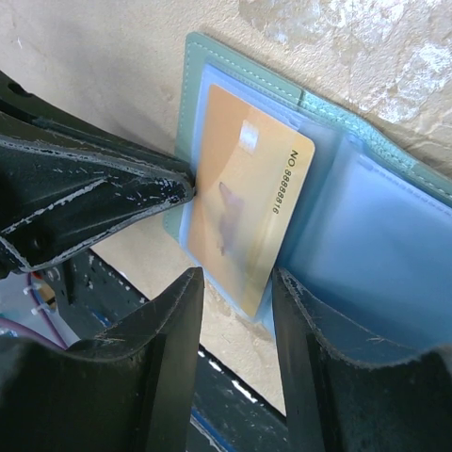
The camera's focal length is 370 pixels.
[request] Is the part of the card holder at (411, 254) lost if only the right half of the frame is kept?
[reply] No.
[request] To centre the card holder at (411, 254) in the photo, should the camera be panned left or right?
[reply] Right.
